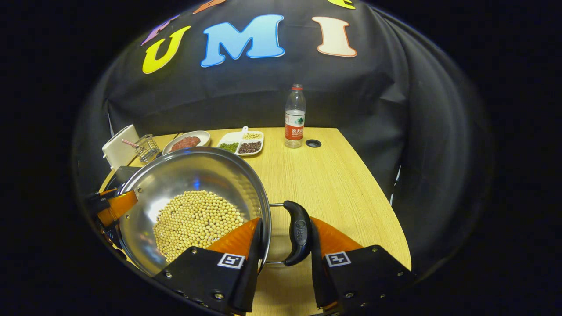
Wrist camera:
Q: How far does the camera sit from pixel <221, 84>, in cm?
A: approx. 46.2cm
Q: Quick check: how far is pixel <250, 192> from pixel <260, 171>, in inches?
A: approx. 8.1in
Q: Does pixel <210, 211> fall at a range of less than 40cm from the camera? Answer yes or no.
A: yes
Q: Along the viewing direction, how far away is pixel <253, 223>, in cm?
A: approx. 12.0cm
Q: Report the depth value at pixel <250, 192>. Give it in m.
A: approx. 0.165m
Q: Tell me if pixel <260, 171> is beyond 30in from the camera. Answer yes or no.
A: no
